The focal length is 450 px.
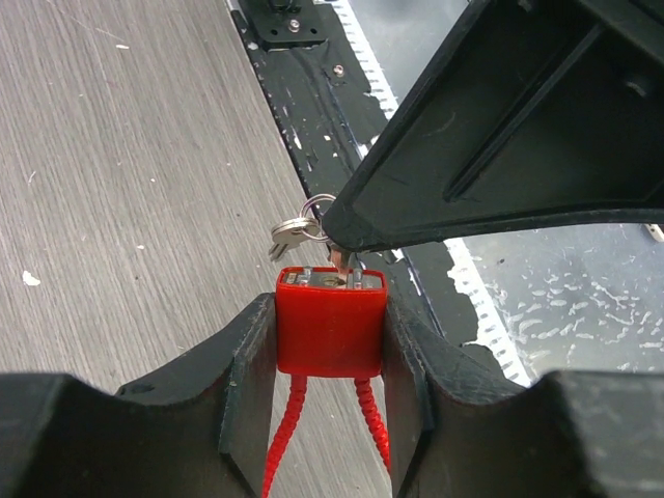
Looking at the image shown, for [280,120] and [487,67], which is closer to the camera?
[487,67]

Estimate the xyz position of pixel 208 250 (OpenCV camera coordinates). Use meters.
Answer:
(-0.085, 0.001, 0.308)

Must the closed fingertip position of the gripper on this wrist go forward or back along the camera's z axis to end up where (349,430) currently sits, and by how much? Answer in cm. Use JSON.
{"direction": "forward", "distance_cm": 15.7}

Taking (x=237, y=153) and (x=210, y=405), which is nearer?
(x=210, y=405)

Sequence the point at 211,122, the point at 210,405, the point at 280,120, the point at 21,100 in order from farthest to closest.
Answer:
the point at 280,120 → the point at 211,122 → the point at 21,100 → the point at 210,405

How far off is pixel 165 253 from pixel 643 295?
19.51 inches

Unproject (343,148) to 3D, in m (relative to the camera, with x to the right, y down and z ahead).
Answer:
(0.010, -0.086, 0.386)

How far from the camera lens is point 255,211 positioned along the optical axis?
1.095 feet

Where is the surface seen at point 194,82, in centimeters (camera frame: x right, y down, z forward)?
(-10.7, -13.0, 35.0)

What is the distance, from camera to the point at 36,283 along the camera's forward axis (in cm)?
26.0

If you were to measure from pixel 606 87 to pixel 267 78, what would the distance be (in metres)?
0.324

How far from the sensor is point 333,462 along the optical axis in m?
0.295

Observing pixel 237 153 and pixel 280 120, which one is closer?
pixel 237 153

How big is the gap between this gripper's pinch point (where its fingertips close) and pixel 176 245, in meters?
0.184

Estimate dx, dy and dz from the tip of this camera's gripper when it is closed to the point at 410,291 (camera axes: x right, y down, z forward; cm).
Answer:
(6.6, 1.5, 21.5)

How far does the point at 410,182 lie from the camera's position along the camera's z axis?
0.116 meters

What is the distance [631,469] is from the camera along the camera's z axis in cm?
3.0

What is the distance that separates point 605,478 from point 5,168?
334 mm

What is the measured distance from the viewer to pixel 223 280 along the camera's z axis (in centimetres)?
30.6

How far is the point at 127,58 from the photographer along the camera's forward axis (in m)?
0.332

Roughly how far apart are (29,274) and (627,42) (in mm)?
296

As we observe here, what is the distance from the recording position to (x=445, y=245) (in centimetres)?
39.4

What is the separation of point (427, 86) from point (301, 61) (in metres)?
0.329

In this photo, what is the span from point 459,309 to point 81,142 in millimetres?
310

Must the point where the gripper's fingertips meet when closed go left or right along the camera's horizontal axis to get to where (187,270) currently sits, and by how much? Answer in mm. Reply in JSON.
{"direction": "left", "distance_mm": 94}

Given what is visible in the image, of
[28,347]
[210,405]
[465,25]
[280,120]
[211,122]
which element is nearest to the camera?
[210,405]

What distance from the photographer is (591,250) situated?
18.70 inches
